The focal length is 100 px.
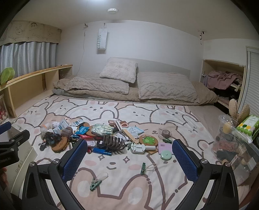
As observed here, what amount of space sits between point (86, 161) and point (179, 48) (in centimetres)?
156.6

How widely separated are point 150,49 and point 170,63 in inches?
13.25

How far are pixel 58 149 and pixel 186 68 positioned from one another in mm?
1639

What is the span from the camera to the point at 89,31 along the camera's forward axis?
37.38 inches

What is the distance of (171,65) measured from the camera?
118.9 cm

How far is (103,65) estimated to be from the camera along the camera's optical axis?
1.20 m

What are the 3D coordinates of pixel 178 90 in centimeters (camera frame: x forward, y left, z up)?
(94.0, -50.3, 22.2)

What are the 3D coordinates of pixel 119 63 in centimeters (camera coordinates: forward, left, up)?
(102.9, 11.6, 53.6)

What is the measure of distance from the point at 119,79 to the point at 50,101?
0.74 metres

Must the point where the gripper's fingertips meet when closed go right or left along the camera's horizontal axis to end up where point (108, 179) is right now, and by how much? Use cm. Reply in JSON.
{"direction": "left", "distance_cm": 7.5}

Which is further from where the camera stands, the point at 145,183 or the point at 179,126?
the point at 179,126

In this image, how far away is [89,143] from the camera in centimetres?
38.9

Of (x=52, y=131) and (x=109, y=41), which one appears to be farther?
(x=109, y=41)

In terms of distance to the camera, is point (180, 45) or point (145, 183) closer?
point (145, 183)

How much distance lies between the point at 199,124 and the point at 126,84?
78.2cm

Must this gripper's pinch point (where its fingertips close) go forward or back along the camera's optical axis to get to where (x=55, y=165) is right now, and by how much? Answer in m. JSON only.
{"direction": "back", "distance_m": 0.074}

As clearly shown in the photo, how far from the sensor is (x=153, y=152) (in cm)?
40.0

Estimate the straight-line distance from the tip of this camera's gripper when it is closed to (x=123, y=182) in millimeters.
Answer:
244

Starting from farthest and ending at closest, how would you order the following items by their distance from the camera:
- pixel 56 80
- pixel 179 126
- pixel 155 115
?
1. pixel 56 80
2. pixel 155 115
3. pixel 179 126

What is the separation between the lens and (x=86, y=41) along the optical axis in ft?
3.33

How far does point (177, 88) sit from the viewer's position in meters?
0.95

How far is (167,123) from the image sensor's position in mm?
624

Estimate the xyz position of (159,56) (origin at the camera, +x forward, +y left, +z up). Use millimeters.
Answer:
(1142, -391, 728)

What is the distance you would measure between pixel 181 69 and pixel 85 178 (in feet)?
5.04

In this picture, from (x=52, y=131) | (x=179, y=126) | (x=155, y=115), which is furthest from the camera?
(x=155, y=115)

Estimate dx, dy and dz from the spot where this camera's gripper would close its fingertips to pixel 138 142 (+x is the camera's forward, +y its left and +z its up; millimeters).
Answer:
(324, -36, -110)

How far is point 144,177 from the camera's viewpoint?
11.53 inches
